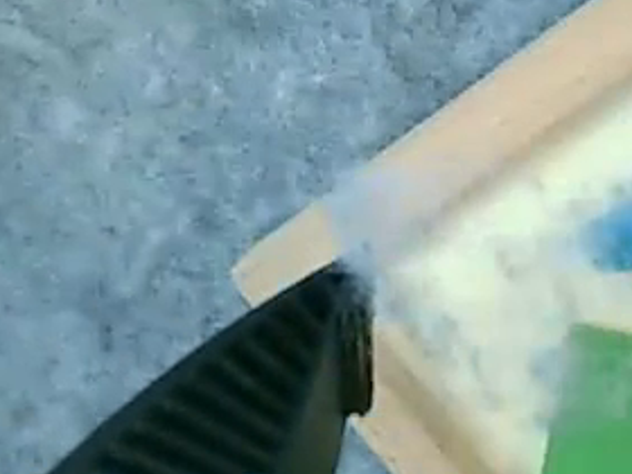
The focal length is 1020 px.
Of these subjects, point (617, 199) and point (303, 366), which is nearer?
point (303, 366)

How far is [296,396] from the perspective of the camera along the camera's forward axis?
0.11m

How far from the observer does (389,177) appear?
140 millimetres

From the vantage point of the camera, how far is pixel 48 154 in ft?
0.53

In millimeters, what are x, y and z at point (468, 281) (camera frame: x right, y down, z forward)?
(22, 6, 148)

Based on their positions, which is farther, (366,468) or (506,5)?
(366,468)

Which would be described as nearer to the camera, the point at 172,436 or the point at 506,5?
the point at 172,436

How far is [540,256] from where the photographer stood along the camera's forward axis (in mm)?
143

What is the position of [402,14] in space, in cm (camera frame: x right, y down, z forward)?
(1.2, -3.1, 13.8)

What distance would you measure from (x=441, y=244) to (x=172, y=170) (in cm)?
4.2

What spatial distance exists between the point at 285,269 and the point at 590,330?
4.4cm

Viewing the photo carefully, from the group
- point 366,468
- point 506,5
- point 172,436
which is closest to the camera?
point 172,436

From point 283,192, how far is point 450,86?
30 mm

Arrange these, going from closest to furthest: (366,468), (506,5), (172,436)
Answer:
1. (172,436)
2. (506,5)
3. (366,468)

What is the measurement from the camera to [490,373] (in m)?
0.15

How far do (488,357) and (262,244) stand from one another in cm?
3.7

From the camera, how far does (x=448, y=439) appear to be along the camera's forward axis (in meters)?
0.15

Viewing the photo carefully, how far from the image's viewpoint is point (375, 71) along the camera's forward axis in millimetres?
142

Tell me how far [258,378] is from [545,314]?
0.174ft

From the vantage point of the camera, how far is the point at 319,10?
0.14 metres

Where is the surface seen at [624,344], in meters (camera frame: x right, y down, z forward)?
(0.042, 0.015, 0.139)

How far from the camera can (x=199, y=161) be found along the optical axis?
155mm
